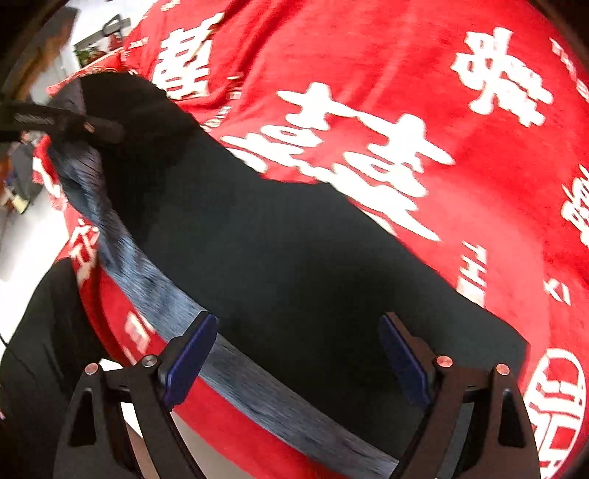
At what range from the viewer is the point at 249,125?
44.4 cm

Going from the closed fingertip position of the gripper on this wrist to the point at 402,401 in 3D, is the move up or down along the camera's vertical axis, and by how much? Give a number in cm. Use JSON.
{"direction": "down", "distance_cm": 7.5}

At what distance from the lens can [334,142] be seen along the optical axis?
371 mm

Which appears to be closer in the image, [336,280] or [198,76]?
[336,280]

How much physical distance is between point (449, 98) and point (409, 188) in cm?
18.3

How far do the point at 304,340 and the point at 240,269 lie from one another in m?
0.083

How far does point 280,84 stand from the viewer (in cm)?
39.1

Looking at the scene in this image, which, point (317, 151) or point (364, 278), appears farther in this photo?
point (317, 151)

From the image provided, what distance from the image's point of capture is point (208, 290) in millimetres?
186

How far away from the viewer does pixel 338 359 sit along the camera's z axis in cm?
15.2

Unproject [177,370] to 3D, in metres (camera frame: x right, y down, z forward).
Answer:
(-0.044, 0.044, 0.067)

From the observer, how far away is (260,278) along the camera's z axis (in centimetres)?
19.2

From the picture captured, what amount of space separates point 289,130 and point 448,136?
0.298 metres

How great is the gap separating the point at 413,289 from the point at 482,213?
251 millimetres

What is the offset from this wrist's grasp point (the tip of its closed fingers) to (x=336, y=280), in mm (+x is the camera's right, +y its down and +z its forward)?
(32, -12, 58)

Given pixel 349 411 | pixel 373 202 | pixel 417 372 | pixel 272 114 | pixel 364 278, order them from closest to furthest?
pixel 417 372 → pixel 349 411 → pixel 364 278 → pixel 373 202 → pixel 272 114

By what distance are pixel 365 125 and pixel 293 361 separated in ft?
1.254

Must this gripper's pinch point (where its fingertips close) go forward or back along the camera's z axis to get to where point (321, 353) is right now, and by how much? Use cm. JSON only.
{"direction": "forward", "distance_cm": 2.6}

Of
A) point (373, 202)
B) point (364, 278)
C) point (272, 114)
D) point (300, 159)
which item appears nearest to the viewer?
point (364, 278)

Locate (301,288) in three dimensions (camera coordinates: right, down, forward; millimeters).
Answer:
(4, 31, 185)

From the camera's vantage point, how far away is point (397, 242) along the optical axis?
7.95 inches

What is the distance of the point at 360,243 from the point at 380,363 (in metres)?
0.107

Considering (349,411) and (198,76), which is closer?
(349,411)

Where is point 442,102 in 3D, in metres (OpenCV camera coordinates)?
(0.238, -0.242, 0.255)

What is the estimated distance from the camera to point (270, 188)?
0.814ft

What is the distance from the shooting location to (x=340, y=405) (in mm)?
133

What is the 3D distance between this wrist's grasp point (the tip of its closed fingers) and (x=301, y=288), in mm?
56
